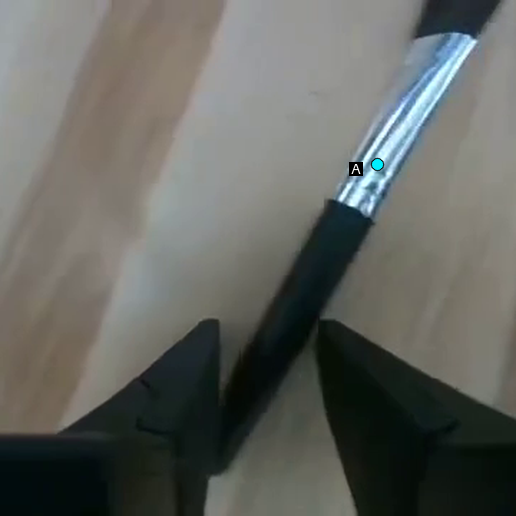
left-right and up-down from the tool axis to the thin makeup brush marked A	0.025 m right; 0.040 m up
